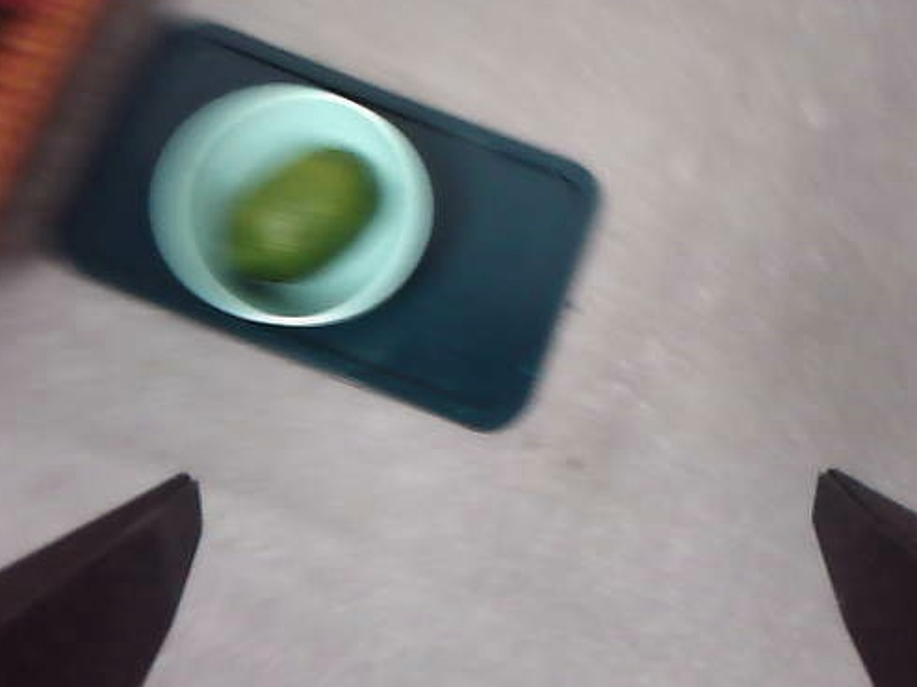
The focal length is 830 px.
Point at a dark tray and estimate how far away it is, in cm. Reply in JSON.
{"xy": [452, 346], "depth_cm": 44.8}
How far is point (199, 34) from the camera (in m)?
0.485
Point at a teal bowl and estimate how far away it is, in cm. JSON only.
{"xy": [245, 134], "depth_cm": 41.7}
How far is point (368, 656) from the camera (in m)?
0.407
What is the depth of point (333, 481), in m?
0.428
